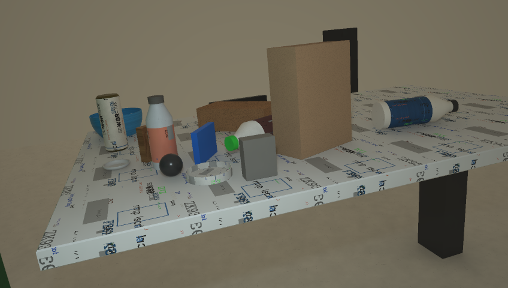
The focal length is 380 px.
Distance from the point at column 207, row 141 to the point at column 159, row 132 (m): 0.103 m
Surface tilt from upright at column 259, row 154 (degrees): 0°
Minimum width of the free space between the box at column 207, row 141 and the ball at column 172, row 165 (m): 0.036 m
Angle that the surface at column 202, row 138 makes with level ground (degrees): 90°
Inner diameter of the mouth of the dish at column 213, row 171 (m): 0.080 m
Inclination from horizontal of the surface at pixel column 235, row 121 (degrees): 90°
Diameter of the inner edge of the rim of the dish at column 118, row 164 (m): 0.050 m
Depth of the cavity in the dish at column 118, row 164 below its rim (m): 0.007 m
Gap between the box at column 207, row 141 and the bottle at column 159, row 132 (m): 0.039 m
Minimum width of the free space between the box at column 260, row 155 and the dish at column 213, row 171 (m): 0.020 m
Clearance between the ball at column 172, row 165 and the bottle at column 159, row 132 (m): 0.024 m
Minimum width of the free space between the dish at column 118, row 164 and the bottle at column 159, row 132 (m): 0.054 m
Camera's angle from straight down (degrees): 74°
